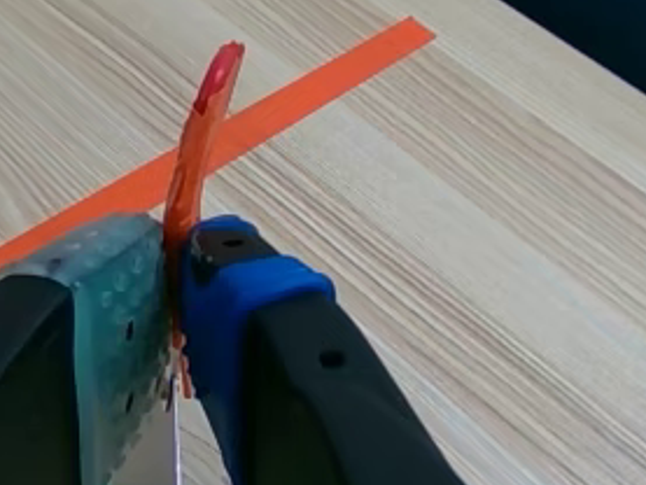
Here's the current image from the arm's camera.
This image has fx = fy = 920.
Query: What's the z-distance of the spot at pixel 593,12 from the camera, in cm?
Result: From where the picture was taken, the spot at pixel 593,12 is about 53.8 cm away.
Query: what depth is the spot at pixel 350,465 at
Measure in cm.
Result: The camera is separated from the spot at pixel 350,465 by 7.4 cm.
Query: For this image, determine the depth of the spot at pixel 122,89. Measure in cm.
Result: Seen from the camera, the spot at pixel 122,89 lies at a depth of 40.2 cm.
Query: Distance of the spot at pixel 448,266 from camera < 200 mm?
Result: no
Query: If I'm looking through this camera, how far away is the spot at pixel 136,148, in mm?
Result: The spot at pixel 136,148 sits 382 mm from the camera.
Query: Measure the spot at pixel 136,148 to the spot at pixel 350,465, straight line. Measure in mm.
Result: The Euclidean distance from the spot at pixel 136,148 to the spot at pixel 350,465 measures 323 mm.
